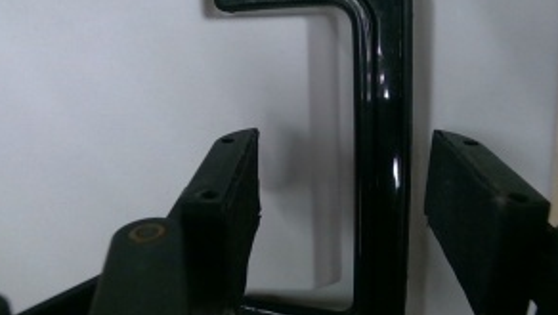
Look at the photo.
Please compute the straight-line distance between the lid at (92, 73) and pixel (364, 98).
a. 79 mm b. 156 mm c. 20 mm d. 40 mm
a

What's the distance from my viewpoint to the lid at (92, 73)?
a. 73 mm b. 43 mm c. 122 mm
c

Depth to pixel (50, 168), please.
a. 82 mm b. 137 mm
b

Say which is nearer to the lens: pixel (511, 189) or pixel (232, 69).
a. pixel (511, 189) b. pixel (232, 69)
a

